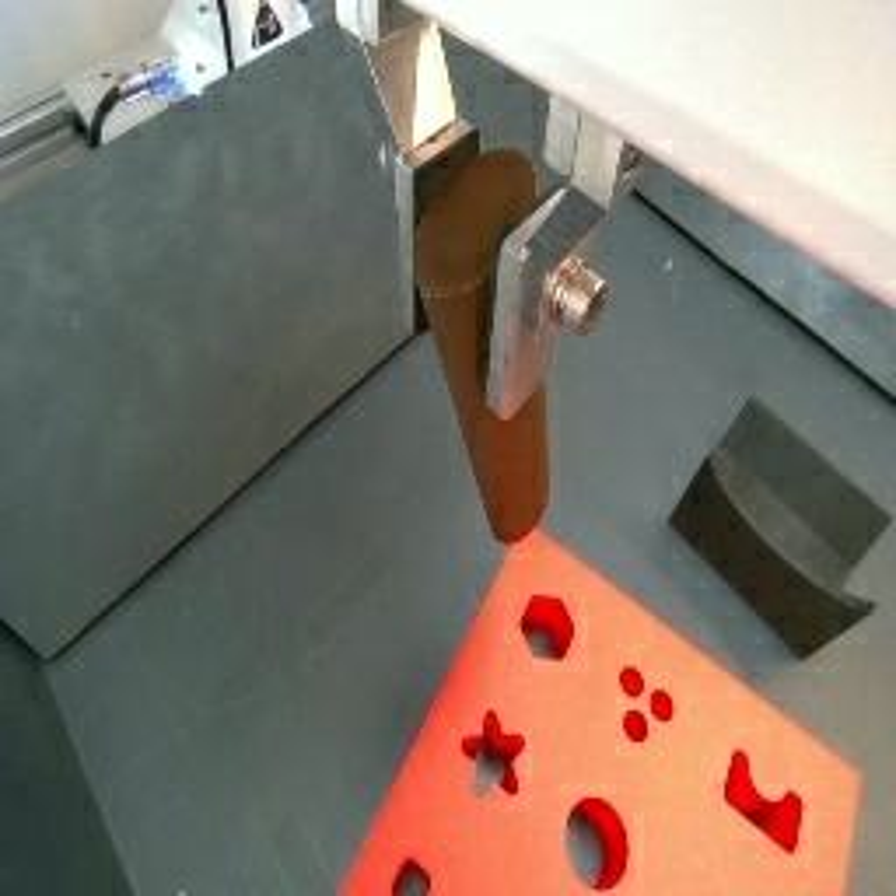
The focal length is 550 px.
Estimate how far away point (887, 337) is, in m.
0.50
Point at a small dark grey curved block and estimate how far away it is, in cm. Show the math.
Location: (771, 516)
Edge pixels: (732, 583), (838, 477)
Size in the image = √((838 − 732)² + (583 − 477)²) = 150 px
Real size ≈ 11.0 cm
Distance = focal length × real size / size in the image = 550 × 11.0 / 150 = 40.3 cm
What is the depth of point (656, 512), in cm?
44.9
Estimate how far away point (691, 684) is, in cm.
34.2
